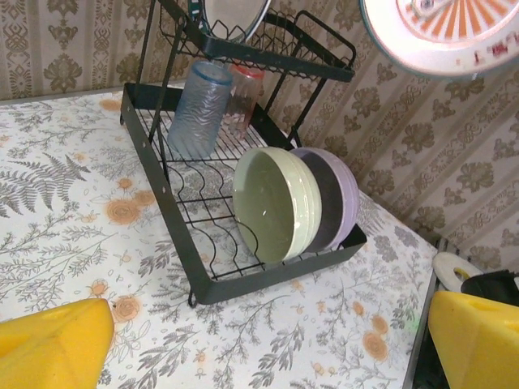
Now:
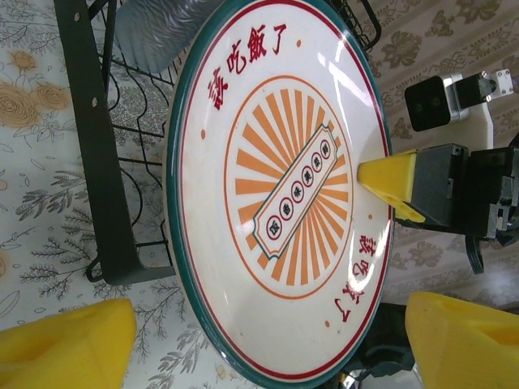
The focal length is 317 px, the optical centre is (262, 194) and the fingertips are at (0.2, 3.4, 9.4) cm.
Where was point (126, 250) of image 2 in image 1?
[201, 274]
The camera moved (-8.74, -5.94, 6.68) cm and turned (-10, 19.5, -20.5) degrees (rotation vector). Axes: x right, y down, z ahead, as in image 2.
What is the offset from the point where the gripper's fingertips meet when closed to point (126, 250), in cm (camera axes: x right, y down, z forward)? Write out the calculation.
Match in image 1: (201, 274)
Lens distortion: small
Corrected for the turn = (201, 274) rotated by (10, -19.5, 20.5) degrees = (63, 175)
Disparity in y = 175 − 250 = -75 px
Pixels from centre = 175 − 194 = -19 px
Depth = (focal length × move down − pixels from centre × move ahead) / disparity = (317 × (-5.94) − (-19) × 6.68) / (-75) = (-1882.98 − (-126.92)) / (-75) = -1756.06 / (-75) = 23.4 cm
Right of the camera = (x − centre x) × depth / focal length = (126 − 262) × 23.4 / 317 = -10.0 cm
Down from the camera = (y − centre y) × depth / focal length = (250 − 194) × 23.4 / 317 = 4.1 cm
Offset = (right, down, depth) − fingertips = (-10.0, 4.1, 23.4) − (0.2, 3.4, 9.4) = (-10.2, 0.7, 14.0) cm
Would closing now pinch that exact spot? no
